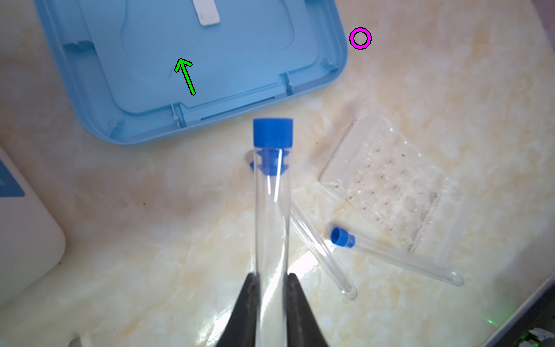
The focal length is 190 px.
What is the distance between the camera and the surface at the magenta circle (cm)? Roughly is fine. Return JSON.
{"value_cm": 22}
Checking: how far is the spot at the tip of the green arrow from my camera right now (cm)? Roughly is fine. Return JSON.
{"value_cm": 17}
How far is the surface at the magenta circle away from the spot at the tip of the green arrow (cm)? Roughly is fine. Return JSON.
{"value_cm": 19}
